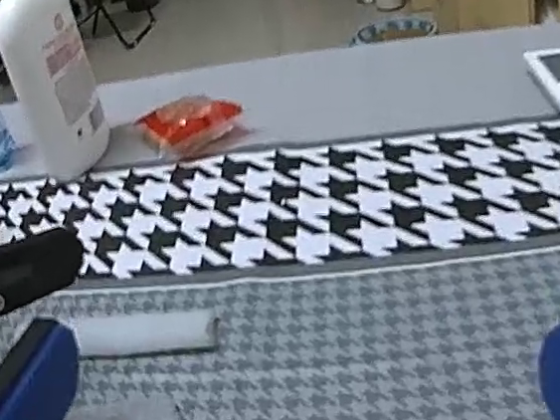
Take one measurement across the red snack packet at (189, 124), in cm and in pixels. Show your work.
True span ≈ 6.8 cm
Edge pixels: (150, 144), (234, 102)
Span in pixels = √((234 − 150)² + (144 − 102)²) = 94 px
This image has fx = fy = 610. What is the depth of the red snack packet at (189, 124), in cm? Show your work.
Depth = focal length × true span / span in pixels = 610 × 6.8 / 94 = 44.1 cm
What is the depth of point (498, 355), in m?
0.24
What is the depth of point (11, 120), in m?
0.55
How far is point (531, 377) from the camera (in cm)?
23.1
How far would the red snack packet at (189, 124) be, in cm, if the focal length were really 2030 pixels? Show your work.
Depth = focal length × true span / span in pixels = 2030 × 6.8 / 94 = 146.9 cm
